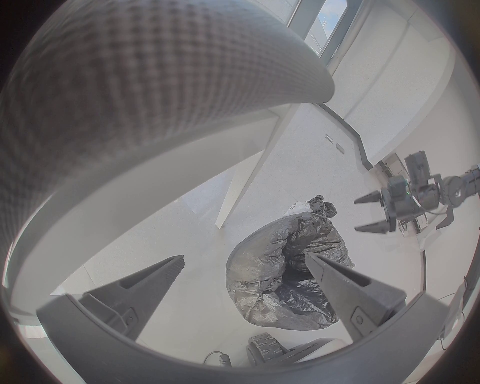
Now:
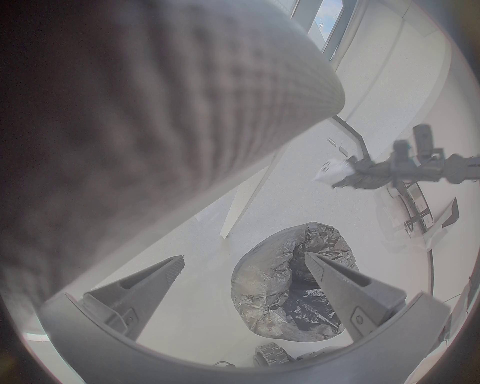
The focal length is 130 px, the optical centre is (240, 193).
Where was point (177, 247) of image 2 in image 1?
[174, 237]
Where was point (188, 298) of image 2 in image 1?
[184, 287]
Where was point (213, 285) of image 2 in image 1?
[208, 274]
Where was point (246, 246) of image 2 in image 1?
[241, 237]
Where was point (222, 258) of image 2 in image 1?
[217, 248]
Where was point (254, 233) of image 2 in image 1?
[249, 225]
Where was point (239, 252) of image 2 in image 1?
[234, 243]
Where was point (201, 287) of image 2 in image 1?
[197, 276]
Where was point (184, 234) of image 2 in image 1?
[180, 225]
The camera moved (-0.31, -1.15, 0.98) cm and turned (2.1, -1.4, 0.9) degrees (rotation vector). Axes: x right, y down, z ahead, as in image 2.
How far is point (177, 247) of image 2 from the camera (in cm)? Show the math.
Match in image 1: (174, 237)
Lens distortion: too large to triangulate
Depth by eye ≈ 35.2 cm
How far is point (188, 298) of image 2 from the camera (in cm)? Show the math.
Match in image 1: (184, 287)
Lens distortion: too large to triangulate
Depth by eye ≈ 28.7 cm
